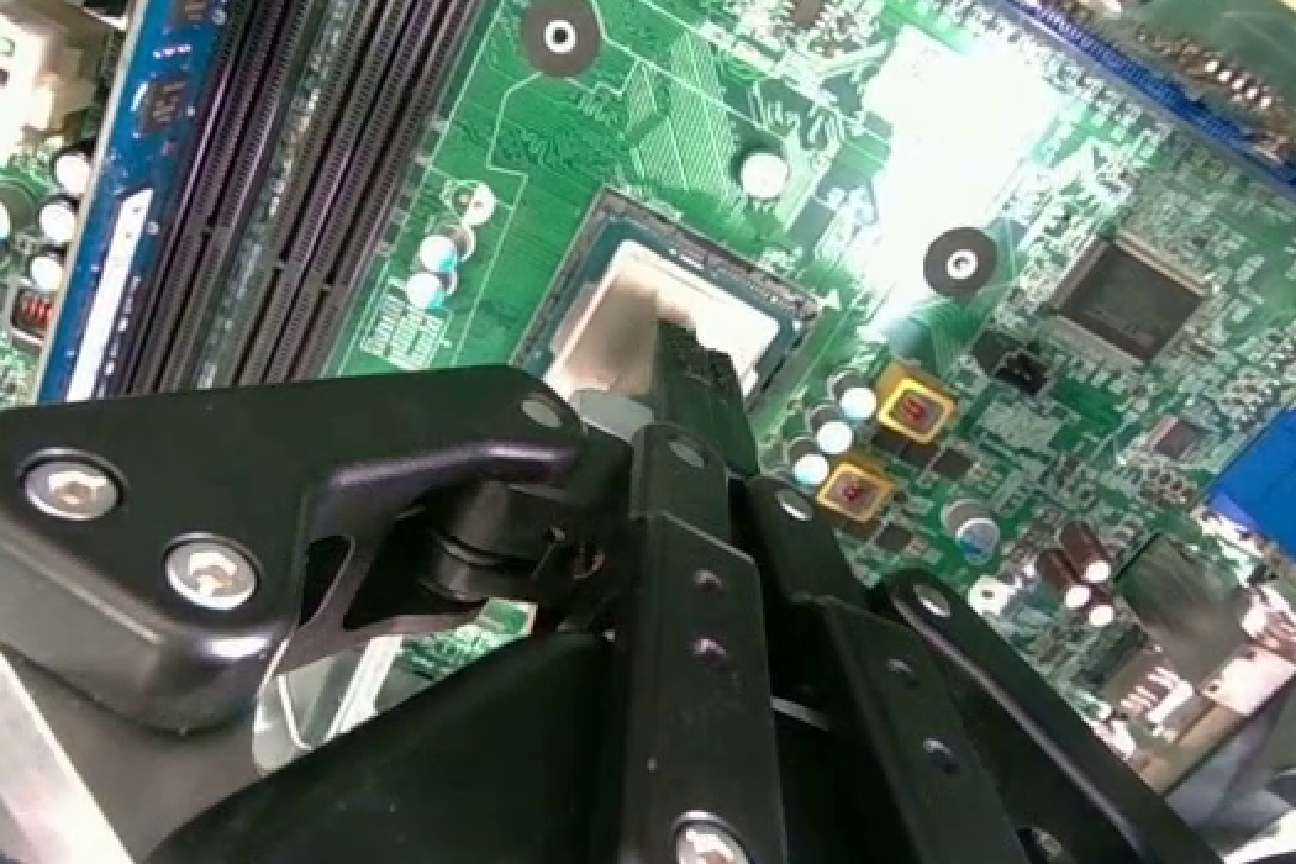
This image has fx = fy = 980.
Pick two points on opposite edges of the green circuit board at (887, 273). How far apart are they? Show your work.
True span: about 15.3 cm
Opposite edges: (457, 82), (1249, 434)
Apparent span = sqrt((1249 - 457)^2 + (434 - 82)^2) = 867 px
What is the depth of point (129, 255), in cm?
14.8
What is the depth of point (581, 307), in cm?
16.6
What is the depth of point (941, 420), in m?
0.170
